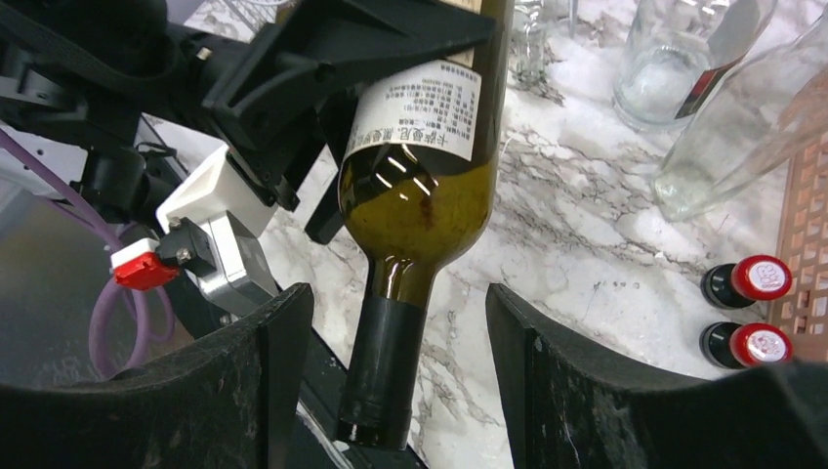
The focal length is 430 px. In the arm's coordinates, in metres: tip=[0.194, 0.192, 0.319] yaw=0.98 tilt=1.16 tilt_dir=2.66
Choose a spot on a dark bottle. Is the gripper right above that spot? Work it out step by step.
Dark bottle: pixel (754, 280)
Spot straight below the gripper: (419, 299)
Error right in the image ≈ 0.211 m
Error up in the image ≈ 0.030 m
Image right, in the arm's axes = (cos(yaw), sin(yaw)) = (cos(0.98), sin(0.98)) = (0.557, 0.830)
Image up, in the arm's axes = (-sin(yaw), cos(yaw)) = (-0.830, 0.557)
Move = error right × image right + error up × image up = 0.211 × (0.557, 0.830) + 0.030 × (-0.830, 0.557) = (0.093, 0.192) m
Goal = tip + move = (0.194, 0.192) + (0.093, 0.192) = (0.287, 0.384) m
Length of the move = √(0.093² + 0.192²) = 0.213 m
Lined up (within 0.02 m)? 0.213 ≥ 0.02, so no
